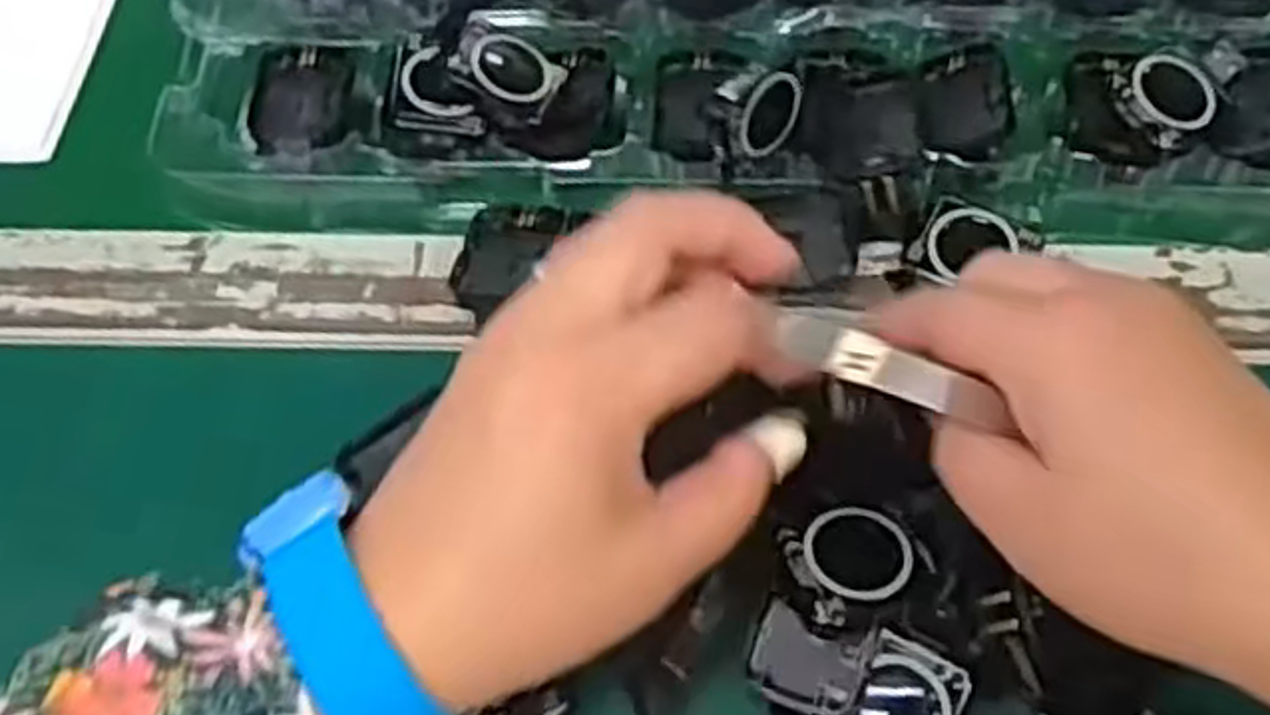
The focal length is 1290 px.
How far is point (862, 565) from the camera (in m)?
0.333
